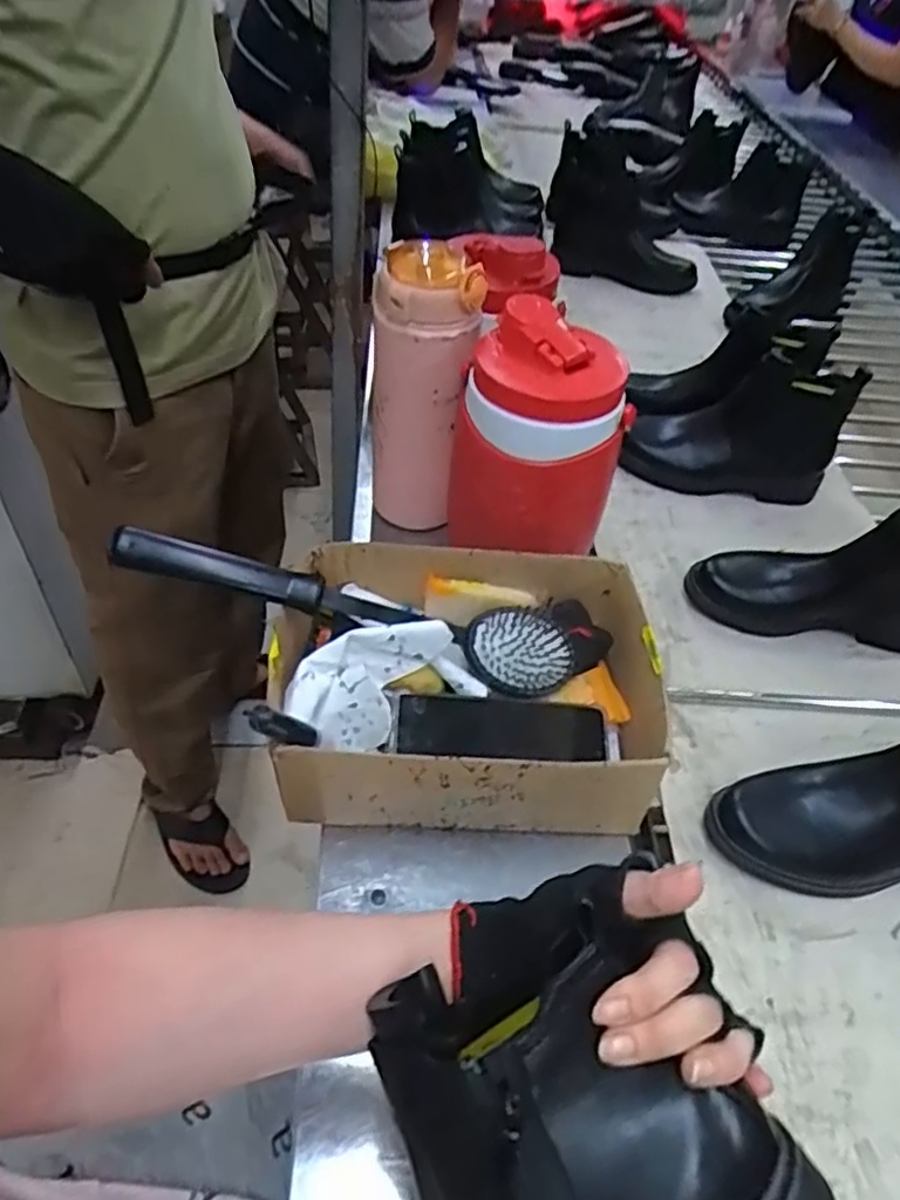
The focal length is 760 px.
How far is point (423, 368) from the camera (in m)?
0.672
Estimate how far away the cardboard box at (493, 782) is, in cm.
58.8
